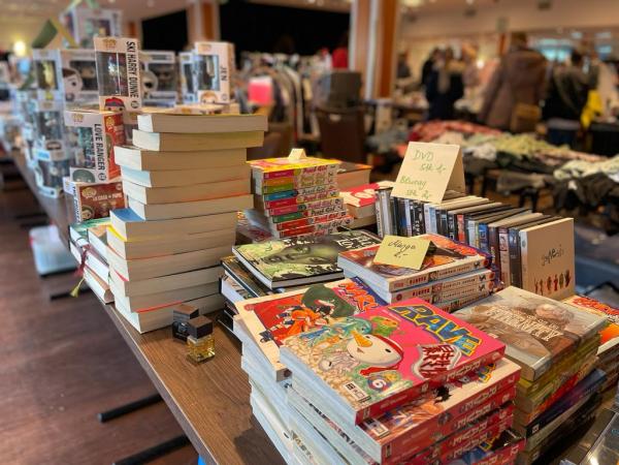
Measured from the camera, the yellow sticky note at pixel (402,251) is 78.4cm away.
The actual length of the small glass bottle is close to 5.2cm.
Between the small glass bottle and the colorful manga cover at pixel (387,357), the nearer to the camera turns out to be the colorful manga cover.
Width-wise, the small glass bottle comes in at 3.1cm.
When sizing up the stack of book at pixel (177,212) and the colorful manga cover at pixel (387,357), the larger one is the stack of book.
